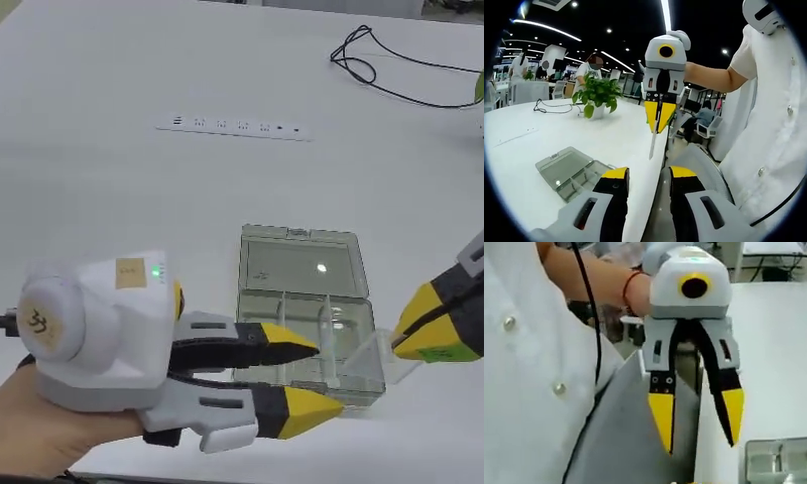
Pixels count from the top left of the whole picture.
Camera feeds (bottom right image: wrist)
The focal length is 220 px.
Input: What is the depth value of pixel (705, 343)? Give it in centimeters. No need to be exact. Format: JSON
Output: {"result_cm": 21}
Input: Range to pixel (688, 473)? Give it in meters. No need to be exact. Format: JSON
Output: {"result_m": 0.34}
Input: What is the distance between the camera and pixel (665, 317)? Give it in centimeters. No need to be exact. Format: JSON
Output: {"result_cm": 21}
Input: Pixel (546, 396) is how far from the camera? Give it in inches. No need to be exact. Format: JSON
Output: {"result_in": 8}
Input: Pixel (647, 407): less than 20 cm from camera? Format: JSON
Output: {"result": false}
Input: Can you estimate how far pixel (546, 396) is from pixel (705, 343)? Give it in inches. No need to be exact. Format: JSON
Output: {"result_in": 6}
